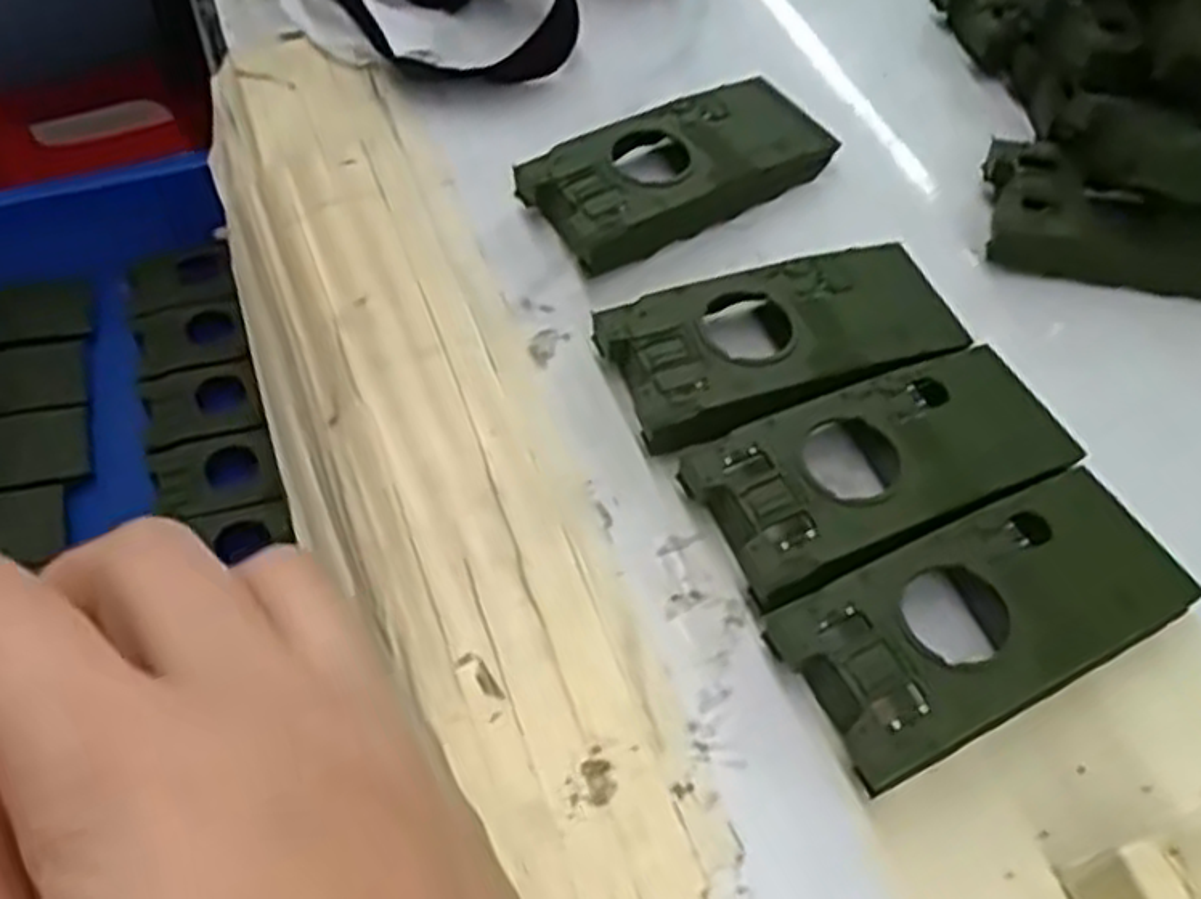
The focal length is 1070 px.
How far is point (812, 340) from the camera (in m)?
0.308
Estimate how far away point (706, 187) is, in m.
0.353
